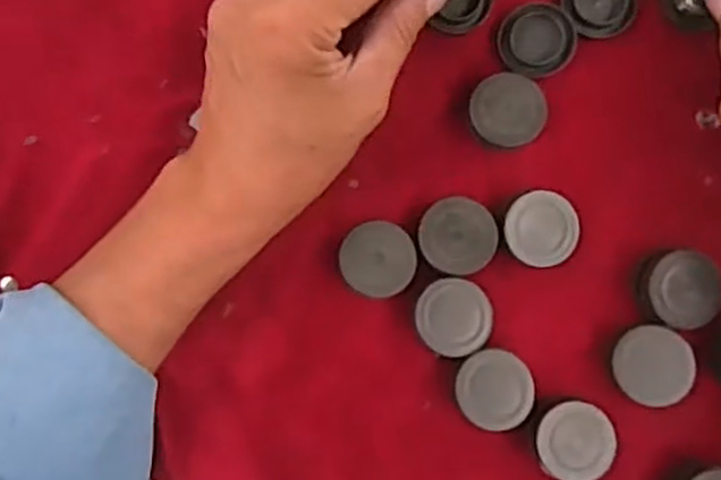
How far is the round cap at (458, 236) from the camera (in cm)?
35.1
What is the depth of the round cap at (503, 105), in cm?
35.6
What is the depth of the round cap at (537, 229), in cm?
35.0
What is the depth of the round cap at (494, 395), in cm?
34.1
